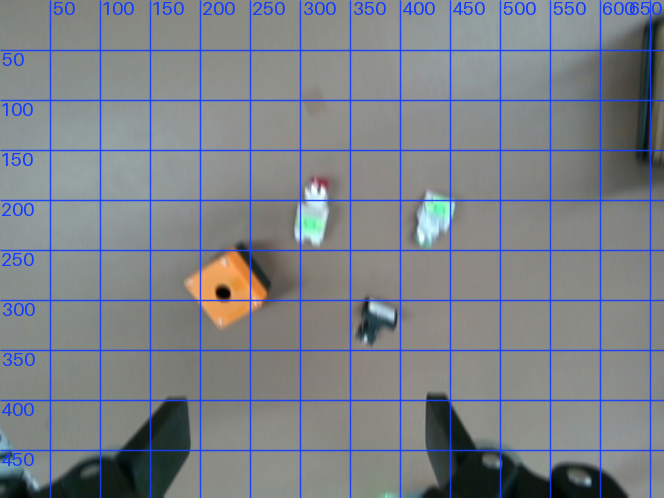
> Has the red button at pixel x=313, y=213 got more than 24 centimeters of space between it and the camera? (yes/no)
Yes
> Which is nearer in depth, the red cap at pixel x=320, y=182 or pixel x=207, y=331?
The red cap at pixel x=320, y=182
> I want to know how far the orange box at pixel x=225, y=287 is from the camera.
52.4 centimeters
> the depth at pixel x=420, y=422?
63.0 centimeters
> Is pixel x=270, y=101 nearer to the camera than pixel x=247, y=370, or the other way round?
Pixel x=270, y=101
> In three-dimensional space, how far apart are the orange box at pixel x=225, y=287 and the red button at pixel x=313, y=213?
14.9 centimeters
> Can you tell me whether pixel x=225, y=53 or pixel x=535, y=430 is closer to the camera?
Pixel x=225, y=53
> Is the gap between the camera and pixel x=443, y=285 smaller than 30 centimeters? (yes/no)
No
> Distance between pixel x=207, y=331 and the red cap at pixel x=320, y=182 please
28.4 centimeters
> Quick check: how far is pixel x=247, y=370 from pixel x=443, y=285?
32.1 centimeters
